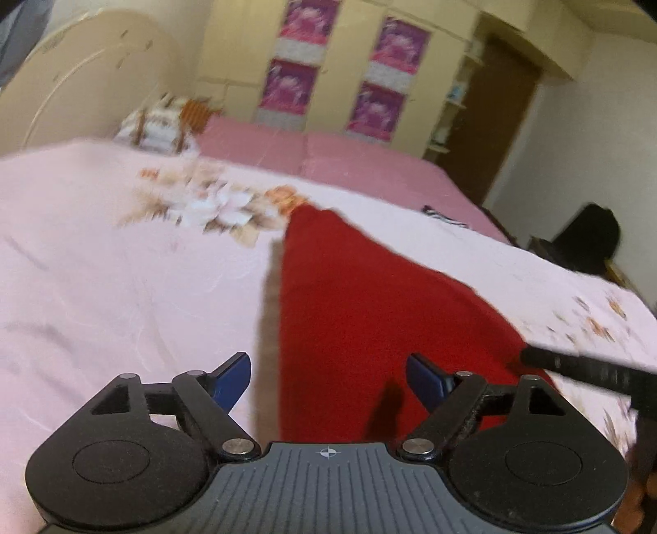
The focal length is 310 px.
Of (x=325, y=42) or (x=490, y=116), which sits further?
(x=490, y=116)

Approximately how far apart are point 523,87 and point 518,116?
36.6 cm

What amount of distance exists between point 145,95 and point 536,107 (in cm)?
371.1

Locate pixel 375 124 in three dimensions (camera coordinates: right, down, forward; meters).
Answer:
(0.380, -1.326, 2.287)

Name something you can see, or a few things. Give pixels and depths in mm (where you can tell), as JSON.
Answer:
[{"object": "dark bag", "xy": [587, 238], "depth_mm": 1802}, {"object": "red knit cloth", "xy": [369, 311]}, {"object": "pale pink floral bedspread", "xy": [123, 295], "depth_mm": 176}]

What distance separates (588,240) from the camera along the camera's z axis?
1.79 meters

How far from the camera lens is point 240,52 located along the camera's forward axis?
1.79m

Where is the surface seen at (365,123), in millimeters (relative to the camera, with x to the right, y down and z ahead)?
(297, -1330, 2281)

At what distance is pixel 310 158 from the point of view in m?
1.29

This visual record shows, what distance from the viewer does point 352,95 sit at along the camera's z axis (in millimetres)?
2118

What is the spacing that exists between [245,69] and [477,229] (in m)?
2.06

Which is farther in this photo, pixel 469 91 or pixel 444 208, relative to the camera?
pixel 469 91

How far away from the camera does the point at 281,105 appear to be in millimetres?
2130

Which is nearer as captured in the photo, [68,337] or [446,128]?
[68,337]

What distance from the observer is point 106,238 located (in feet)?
0.68

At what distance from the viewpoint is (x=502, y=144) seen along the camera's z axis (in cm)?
280.2

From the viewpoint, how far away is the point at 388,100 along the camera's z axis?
7.038ft

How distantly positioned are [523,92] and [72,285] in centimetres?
382.2
